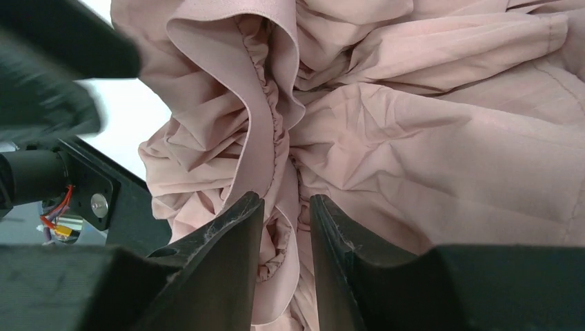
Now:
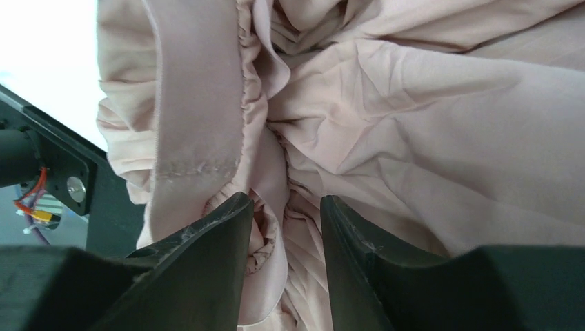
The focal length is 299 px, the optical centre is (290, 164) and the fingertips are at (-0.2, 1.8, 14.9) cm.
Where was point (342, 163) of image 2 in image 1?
[348, 180]
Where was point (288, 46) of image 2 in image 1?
[301, 83]
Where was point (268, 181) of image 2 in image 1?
[284, 195]
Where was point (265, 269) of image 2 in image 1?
[276, 276]
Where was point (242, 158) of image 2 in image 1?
[273, 182]
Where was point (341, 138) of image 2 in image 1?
[347, 160]
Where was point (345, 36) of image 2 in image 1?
[350, 79]
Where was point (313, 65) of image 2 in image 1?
[324, 102]
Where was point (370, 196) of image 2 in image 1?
[370, 208]
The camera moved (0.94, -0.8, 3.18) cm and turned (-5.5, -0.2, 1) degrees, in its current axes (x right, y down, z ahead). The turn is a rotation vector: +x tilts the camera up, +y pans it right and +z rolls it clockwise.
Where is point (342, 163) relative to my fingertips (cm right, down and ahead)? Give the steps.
In image 1: (348, 180)
Lens distortion: small
Without the rotation = (348, 180) rotated by (5.5, 0.2, -1) degrees = (349, 150)
Shift in y = 150 - 163 = -13 px
Pixels from centre = 150 - 164 = -14 px
Depth = (focal length × move down - pixels from centre × move ahead) / shift = (299 × (-0.8) - (-14) × 3.18) / (-13) = (-239.2 - (-44.52)) / (-13) = -194.68 / (-13) = 15.0 cm
Right of the camera = (x - centre x) × depth / focal length = (342 - 290) × 15.0 / 299 = 2.6 cm
Down from the camera = (y - centre y) × depth / focal length = (163 - 164) × 15.0 / 299 = -0.1 cm
Offset = (right, down, depth) - fingertips = (2.6, -0.1, 15.0) - (-0.2, 1.8, 14.9) = (2.8, -1.9, 0.1) cm
Would closing now pinch that exact spot? maybe
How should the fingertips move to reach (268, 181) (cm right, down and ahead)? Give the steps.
In image 1: (284, 195)
Lens distortion: small, but the parallax is too slight for a reliable depth
Estimated depth ≈ 15.9 cm
Right of the camera = (x - centre x) × depth / focal length = (268 - 290) × 15.9 / 299 = -1.2 cm
Down from the camera = (y - centre y) × depth / focal length = (181 - 164) × 15.9 / 299 = 0.9 cm
Offset = (right, down, depth) - fingertips = (-1.2, 0.9, 15.9) - (-0.2, 1.8, 14.9) = (-1.0, -0.9, 1.0) cm
Would closing now pinch that exact spot? maybe
